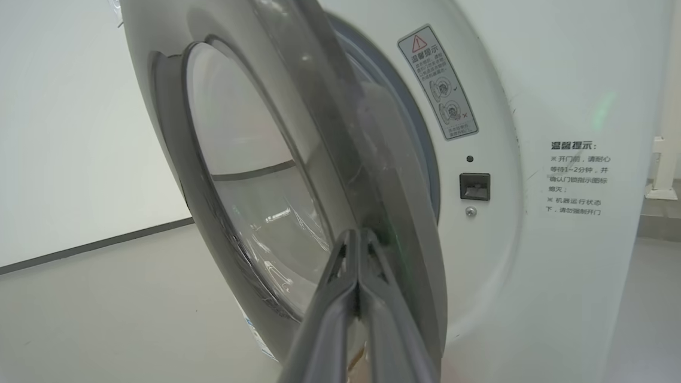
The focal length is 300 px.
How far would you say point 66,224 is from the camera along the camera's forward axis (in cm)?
135.4

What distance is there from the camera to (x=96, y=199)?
4.587ft

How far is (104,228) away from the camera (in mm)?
1428

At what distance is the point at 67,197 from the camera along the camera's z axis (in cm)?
134.6

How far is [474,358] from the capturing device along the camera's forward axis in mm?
297

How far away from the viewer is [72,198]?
4.445 ft

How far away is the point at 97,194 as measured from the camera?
4.585ft
